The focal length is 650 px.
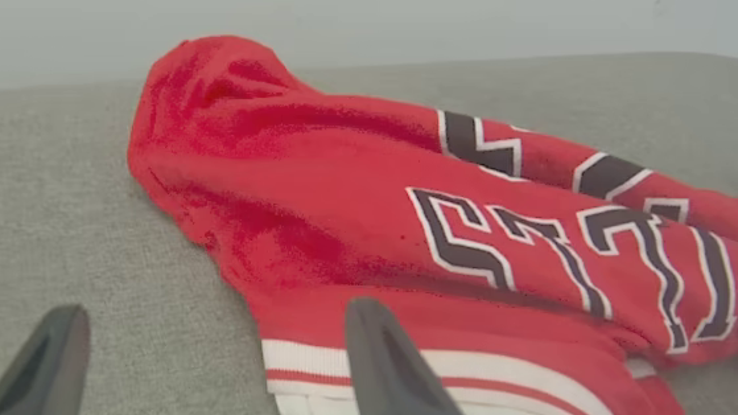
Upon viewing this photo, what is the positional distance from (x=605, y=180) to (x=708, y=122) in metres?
0.25

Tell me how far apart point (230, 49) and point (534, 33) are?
520mm

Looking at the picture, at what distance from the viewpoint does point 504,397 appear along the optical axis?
7.45 inches

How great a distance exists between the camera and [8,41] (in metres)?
0.50

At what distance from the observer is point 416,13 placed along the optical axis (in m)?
0.67

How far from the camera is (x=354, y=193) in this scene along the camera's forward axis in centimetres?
24.5

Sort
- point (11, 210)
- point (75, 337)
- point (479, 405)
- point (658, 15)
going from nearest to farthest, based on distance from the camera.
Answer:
point (75, 337) < point (479, 405) < point (11, 210) < point (658, 15)

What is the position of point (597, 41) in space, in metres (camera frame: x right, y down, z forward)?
(0.252, -0.185, 0.800)

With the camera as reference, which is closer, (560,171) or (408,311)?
(408,311)

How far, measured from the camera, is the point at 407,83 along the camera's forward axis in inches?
17.66

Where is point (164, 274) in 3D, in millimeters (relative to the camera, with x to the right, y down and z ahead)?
(-83, 27, 251)

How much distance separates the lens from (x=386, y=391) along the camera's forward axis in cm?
8.5

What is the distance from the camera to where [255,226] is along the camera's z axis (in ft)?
0.84

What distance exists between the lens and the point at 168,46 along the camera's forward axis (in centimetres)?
57.0

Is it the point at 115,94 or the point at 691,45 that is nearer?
the point at 115,94

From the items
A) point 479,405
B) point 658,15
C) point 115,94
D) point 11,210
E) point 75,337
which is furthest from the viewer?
point 658,15

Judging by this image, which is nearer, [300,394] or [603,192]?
[300,394]

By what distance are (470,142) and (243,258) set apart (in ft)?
0.34

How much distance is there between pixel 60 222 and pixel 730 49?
896 mm

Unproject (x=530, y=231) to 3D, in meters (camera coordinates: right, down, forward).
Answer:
(0.055, 0.009, 0.241)

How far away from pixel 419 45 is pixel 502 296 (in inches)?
19.89

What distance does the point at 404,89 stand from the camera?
1.440 feet

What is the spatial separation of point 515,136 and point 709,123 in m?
0.27
